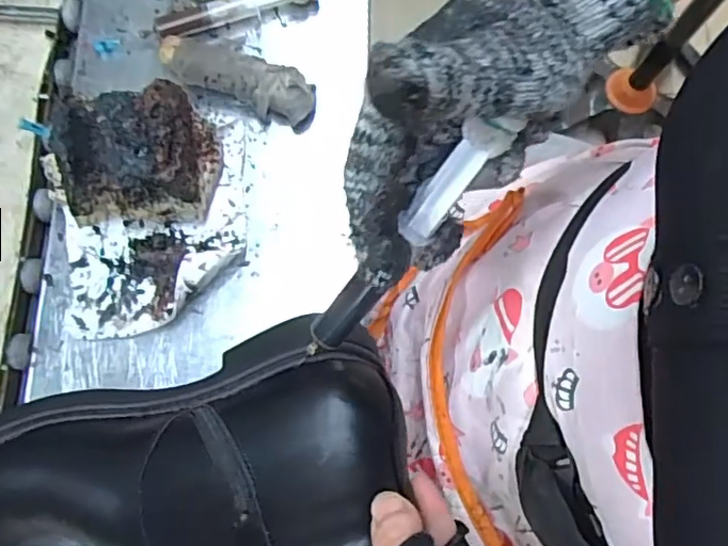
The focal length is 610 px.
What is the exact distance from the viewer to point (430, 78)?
19.9 centimetres

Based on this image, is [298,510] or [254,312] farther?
[254,312]

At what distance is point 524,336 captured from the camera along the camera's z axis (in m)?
0.30

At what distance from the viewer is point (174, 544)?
0.887 feet

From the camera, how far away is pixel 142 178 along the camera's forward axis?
384mm

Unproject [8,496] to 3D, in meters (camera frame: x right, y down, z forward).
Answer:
(-0.183, 0.115, 0.315)

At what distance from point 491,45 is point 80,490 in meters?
0.28

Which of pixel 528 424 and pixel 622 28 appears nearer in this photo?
pixel 622 28

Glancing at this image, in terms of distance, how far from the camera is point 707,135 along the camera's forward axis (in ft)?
0.59

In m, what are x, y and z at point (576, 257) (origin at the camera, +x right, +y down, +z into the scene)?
(0.097, -0.007, 0.280)

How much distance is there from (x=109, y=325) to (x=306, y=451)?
0.679 ft

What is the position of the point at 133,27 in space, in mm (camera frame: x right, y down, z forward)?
(-180, -193, 481)

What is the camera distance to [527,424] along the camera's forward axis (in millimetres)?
291

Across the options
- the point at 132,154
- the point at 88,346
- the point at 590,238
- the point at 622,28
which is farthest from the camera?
the point at 88,346

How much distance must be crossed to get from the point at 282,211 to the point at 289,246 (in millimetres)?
28

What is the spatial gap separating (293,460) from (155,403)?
101 mm

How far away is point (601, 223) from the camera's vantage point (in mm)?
279

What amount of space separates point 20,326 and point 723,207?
1.516 feet

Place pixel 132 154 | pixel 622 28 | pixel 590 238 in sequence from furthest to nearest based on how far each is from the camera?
pixel 132 154 > pixel 590 238 > pixel 622 28

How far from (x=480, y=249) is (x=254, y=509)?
0.651 feet

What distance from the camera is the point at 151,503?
288 millimetres

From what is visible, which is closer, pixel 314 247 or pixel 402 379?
pixel 402 379

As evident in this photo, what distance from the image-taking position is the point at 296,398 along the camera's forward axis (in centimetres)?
30.9
